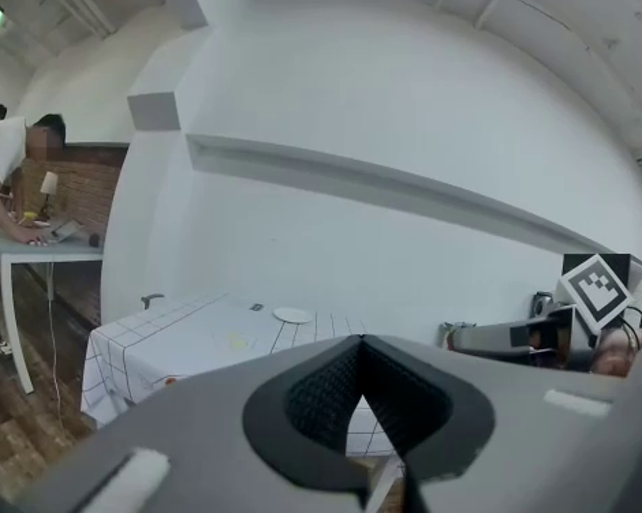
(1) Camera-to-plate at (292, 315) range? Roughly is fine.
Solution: The camera is 83 centimeters from the plate at (292, 315).
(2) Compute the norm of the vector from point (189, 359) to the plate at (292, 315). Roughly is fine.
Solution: They're about 45 centimeters apart.
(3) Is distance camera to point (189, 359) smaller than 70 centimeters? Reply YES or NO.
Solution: YES
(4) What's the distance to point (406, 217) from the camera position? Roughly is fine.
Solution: 101 centimeters, roughly.
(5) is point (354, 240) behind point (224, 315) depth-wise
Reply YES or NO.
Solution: YES
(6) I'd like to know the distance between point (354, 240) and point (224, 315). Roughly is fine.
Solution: 66 centimeters
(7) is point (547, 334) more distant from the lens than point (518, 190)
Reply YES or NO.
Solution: NO
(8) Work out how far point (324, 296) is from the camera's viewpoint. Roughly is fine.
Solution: Point (324, 296) sits about 104 centimeters away.
